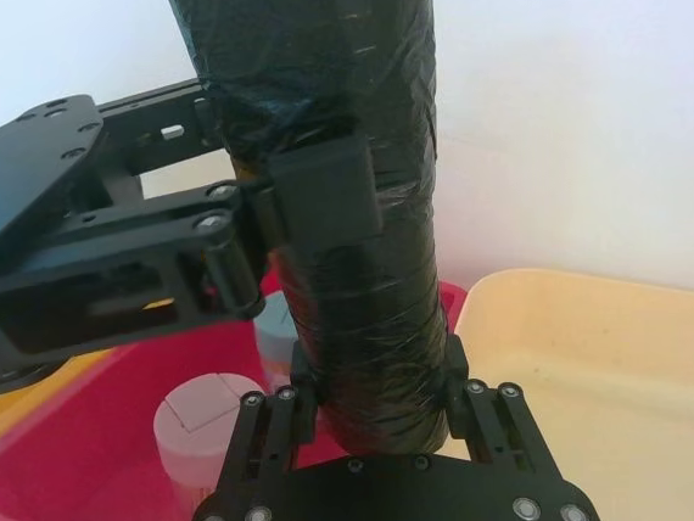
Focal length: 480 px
depth at pixel x=12, y=508: 21.9 centimeters.
farther from viewpoint pixel x=308, y=203 vs pixel x=285, y=420: Pixel x=285, y=420.
pixel x=12, y=508 → pixel x=679, y=136 length: 38.8 centimeters.
greater camera distance (pixel x=98, y=48, pixel x=679, y=136): Pixel x=98, y=48.
pixel x=574, y=135 depth: 28.5 centimeters.
pixel x=229, y=275 camera distance: 8.5 centimeters.
pixel x=98, y=48 distance from pixel x=285, y=420: 39.2 centimeters.
